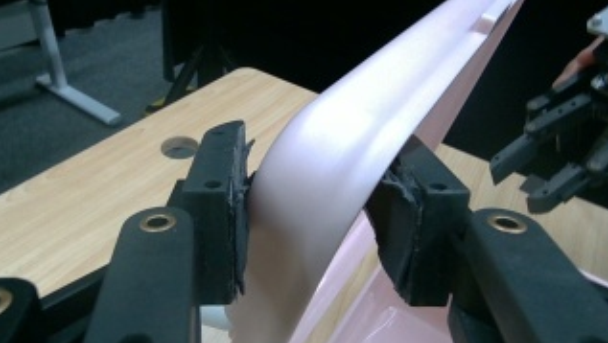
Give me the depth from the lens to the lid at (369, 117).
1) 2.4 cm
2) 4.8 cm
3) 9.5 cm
3)
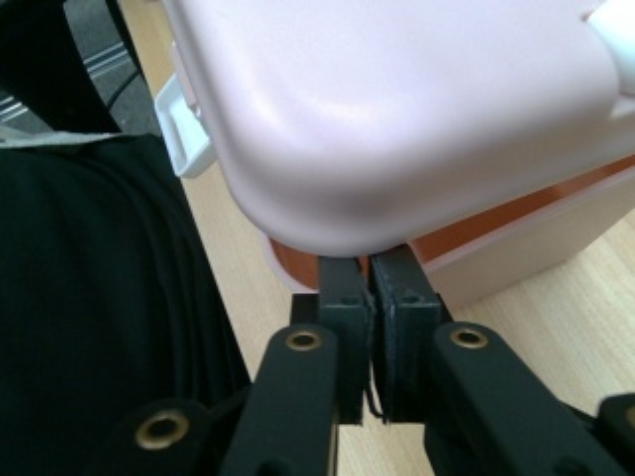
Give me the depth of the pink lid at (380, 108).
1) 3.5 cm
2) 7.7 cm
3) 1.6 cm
2)
